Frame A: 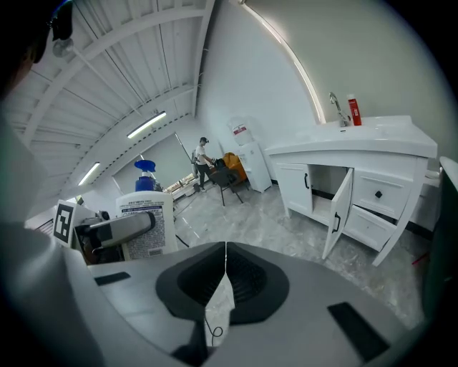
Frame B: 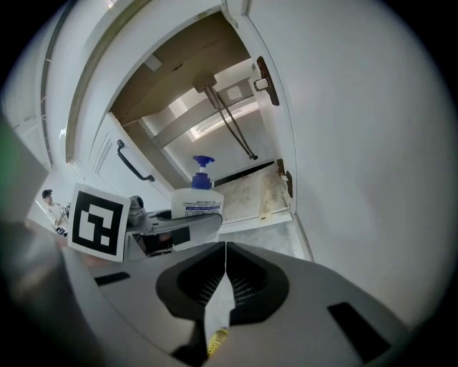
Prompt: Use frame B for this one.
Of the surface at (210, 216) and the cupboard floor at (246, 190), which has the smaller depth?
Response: surface at (210, 216)

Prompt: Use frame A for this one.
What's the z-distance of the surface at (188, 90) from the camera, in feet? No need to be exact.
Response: 7

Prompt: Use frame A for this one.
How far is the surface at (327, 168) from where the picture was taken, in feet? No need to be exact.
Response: 3

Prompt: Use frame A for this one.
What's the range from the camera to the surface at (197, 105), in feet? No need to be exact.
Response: 10

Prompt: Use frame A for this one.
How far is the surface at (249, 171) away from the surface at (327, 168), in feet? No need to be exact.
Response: 4

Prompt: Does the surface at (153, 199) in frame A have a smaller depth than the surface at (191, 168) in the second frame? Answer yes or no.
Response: yes

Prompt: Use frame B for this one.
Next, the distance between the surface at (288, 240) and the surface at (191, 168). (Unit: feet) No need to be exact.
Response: 2

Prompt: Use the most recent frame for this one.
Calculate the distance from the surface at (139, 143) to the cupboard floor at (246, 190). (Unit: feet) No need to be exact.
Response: 2

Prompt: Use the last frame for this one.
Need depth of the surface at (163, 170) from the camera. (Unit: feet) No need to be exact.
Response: 2

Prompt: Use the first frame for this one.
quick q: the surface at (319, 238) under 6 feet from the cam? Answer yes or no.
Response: yes

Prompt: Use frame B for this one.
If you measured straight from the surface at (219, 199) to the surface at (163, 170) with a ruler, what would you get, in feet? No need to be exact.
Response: 2

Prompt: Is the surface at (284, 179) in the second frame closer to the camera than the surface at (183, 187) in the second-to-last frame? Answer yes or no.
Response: yes

